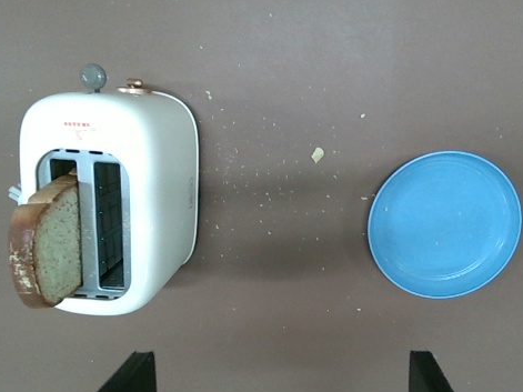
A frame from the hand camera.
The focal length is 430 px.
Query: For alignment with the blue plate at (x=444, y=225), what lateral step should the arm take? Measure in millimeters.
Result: About 186 mm right.
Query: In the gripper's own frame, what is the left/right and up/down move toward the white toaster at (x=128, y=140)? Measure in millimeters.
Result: Move the gripper 158 mm left and 94 mm up.
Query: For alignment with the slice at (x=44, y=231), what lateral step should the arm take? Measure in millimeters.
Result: About 215 mm left.
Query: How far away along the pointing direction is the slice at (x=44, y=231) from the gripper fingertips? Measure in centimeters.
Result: 19.8 cm along the approach axis.
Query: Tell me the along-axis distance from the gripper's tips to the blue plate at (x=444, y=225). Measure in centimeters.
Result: The blue plate at (x=444, y=225) is 40.6 cm ahead.
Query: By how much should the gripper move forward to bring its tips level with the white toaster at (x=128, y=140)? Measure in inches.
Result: The white toaster at (x=128, y=140): 9.4 in.
